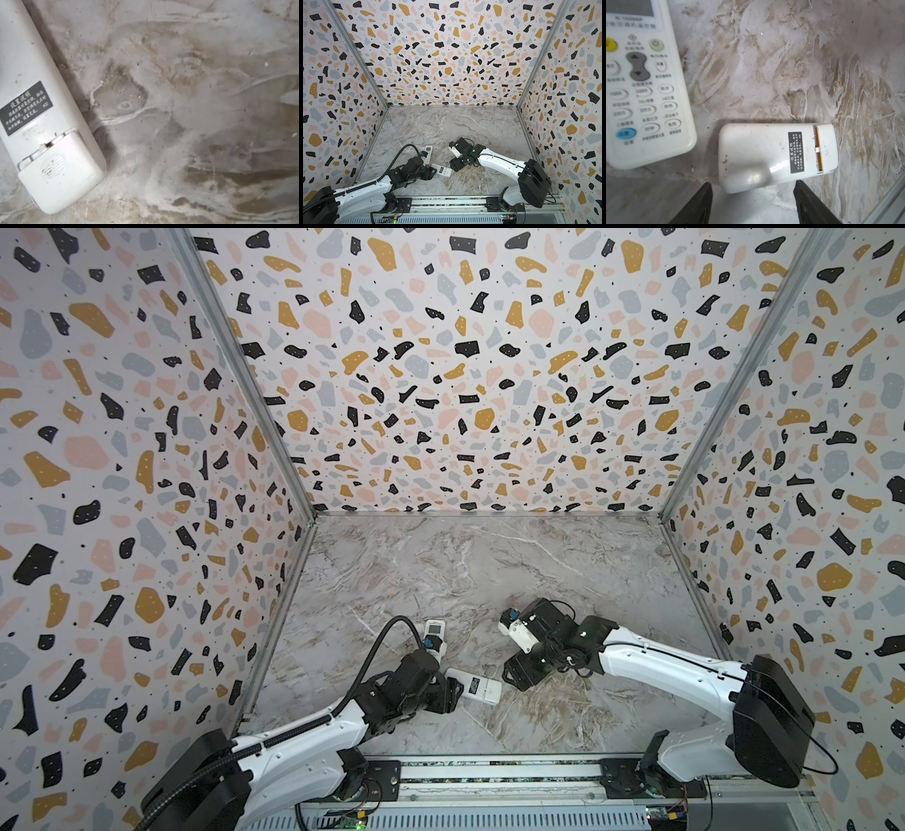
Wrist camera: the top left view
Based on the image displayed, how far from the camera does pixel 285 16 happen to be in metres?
0.161

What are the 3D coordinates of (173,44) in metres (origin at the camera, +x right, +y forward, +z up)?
(0.013, 0.168, 0.039)

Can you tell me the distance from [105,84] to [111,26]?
0.115 ft

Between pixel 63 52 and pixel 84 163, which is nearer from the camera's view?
pixel 84 163

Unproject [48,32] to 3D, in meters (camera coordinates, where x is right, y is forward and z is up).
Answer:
(-0.070, 0.178, 0.051)

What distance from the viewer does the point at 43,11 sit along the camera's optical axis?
17.8 cm

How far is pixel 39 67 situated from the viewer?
161mm

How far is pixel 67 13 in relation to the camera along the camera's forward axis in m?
0.176

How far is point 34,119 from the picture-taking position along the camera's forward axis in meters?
0.161

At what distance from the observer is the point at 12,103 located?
0.163m

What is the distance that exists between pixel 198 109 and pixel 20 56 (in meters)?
0.114

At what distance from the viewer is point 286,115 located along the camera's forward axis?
0.533 ft

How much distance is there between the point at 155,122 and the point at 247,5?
0.082 meters

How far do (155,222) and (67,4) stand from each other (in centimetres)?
14.5

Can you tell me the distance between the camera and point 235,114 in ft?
0.543

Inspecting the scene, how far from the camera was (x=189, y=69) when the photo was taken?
0.168 meters

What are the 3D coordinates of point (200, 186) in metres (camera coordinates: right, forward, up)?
(0.030, 0.169, -0.043)

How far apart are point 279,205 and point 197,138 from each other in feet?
0.188
